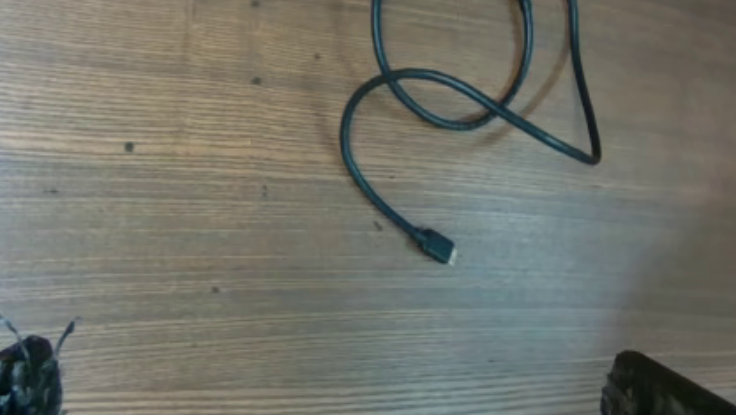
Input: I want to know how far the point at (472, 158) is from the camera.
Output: about 380 millimetres
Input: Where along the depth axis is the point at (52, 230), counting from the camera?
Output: about 284 millimetres
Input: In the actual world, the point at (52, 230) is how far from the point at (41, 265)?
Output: about 18 millimetres
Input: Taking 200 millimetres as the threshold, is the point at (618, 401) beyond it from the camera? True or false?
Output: false
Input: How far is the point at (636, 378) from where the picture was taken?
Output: about 91 millimetres
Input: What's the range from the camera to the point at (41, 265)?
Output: about 283 millimetres
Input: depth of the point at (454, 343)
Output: about 381 millimetres
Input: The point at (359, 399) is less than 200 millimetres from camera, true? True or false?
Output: false
